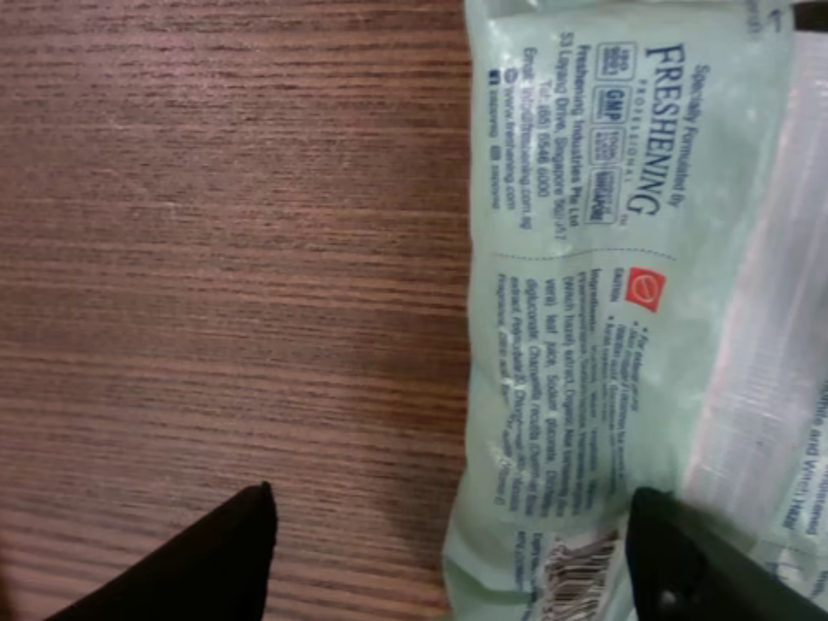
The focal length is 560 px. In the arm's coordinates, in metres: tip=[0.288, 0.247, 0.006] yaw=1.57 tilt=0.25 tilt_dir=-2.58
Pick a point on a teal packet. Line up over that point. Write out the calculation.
Teal packet: at (739, 290)
Spot straight below the gripper: (465, 458)
Gap right in the picture ≈ 0.039 m
Gap up in the picture ≈ 0.041 m
Picture right, in the arm's axes = (cos(yaw), sin(yaw)) = (cos(1.57), sin(1.57)) = (0.001, 1.000)
Picture up, in the arm's axes = (-sin(yaw), cos(yaw)) = (-1.000, 0.001)
Move = gap right * picture right + gap up * picture up = 0.039 * (0.001, 1.000) + 0.041 * (-1.000, 0.001) = (-0.041, 0.039) m
Target = tip + move = (0.288, 0.247) + (-0.041, 0.039) = (0.247, 0.286) m
Distance to move = sqrt((-0.041)^2 + 0.039^2) = 0.057 m
Lined up before moving (within 0.02 m)? 0.057 >= 0.02, so no
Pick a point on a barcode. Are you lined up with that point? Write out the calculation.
Barcode: at (578, 566)
Spot straight below the gripper: (465, 458)
Gap right in the picture ≈ 0.022 m
Gap up in the picture ≈ -0.010 m
Picture right, in the arm's axes = (cos(yaw), sin(yaw)) = (cos(1.57), sin(1.57)) = (0.001, 1.000)
Picture up, in the arm's axes = (-sin(yaw), cos(yaw)) = (-1.000, 0.001)
Move = gap right * picture right + gap up * picture up = 0.022 * (0.001, 1.000) + (-0.010) * (-1.000, 0.001) = (0.010, 0.022) m
Target = tip + move = (0.288, 0.247) + (0.010, 0.022) = (0.298, 0.269) m
Distance to move = sqrt(0.010^2 + 0.022^2) = 0.024 m
Lined up (within 0.02 m)? 0.024 >= 0.02, so no
